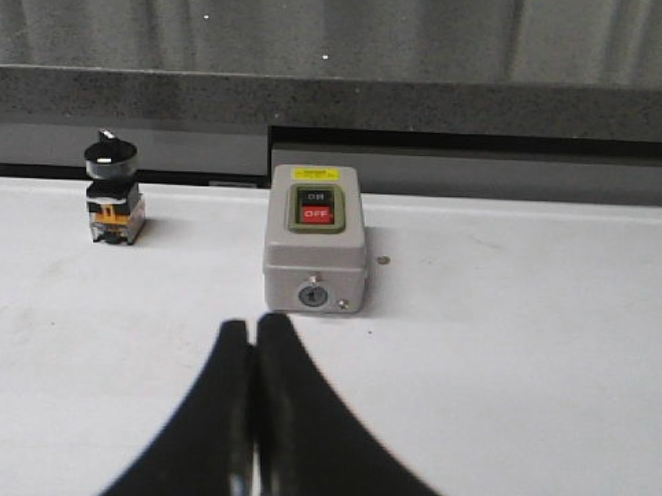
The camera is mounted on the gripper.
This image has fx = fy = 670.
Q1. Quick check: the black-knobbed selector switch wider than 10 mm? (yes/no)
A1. yes

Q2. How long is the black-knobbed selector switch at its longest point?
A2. 78 mm

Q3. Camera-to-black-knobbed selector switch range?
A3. 451 mm

